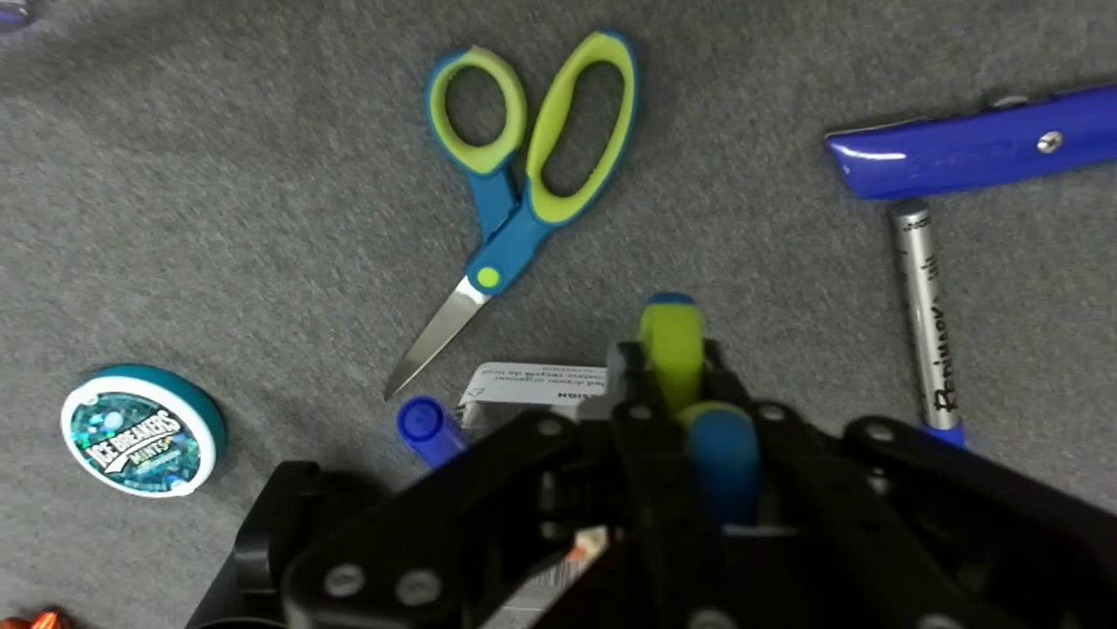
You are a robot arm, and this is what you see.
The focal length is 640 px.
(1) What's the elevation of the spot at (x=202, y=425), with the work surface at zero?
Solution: 0.016 metres
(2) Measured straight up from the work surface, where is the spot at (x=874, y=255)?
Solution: 0.000 metres
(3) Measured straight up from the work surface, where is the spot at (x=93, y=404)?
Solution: 0.017 metres
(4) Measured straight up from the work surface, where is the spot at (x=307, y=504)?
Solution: 0.052 metres
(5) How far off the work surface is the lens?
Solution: 0.280 metres
